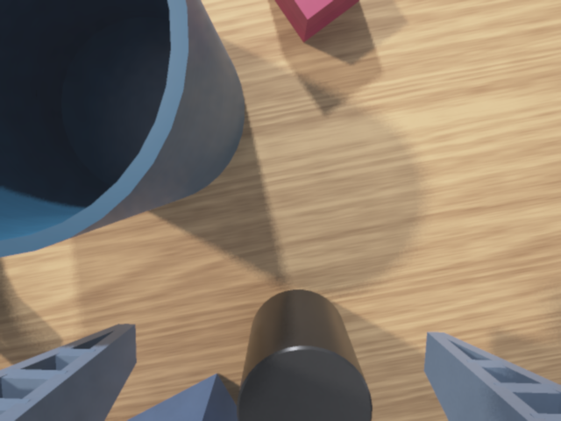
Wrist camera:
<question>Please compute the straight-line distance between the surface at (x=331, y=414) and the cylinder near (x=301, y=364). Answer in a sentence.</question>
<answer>Taking depth into account, the surface at (x=331, y=414) and the cylinder near (x=301, y=364) are 0.7 inches apart.</answer>
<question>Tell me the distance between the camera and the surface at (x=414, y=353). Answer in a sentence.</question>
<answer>Along the camera's viewing axis, the surface at (x=414, y=353) is 7.3 inches out.</answer>
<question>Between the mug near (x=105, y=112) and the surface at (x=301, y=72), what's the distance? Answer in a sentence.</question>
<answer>Measured in 3D, the distance from the mug near (x=105, y=112) to the surface at (x=301, y=72) is 3.3 inches.</answer>
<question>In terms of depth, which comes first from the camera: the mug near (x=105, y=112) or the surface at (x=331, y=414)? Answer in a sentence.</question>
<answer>From the camera's viewpoint, the closer of the mug near (x=105, y=112) and the surface at (x=331, y=414) is the surface at (x=331, y=414).</answer>
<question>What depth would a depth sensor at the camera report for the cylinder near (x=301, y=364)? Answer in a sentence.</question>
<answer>The camera sees the cylinder near (x=301, y=364) at a depth of 4.9 inches.</answer>
